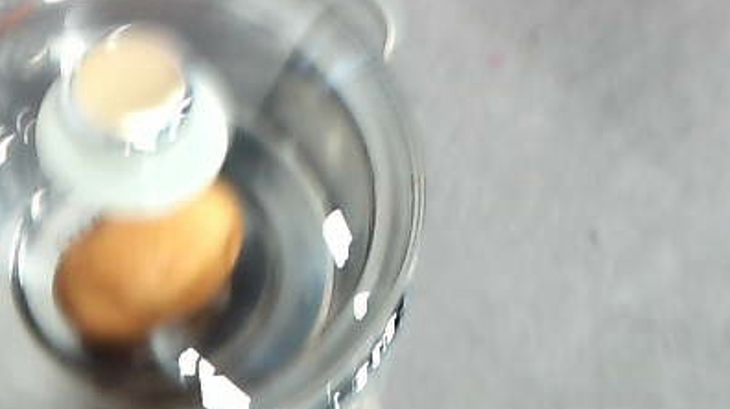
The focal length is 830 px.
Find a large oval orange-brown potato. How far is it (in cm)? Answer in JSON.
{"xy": [137, 275], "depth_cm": 38.0}
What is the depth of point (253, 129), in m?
0.46
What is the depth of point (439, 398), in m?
0.47
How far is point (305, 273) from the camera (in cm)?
43.7
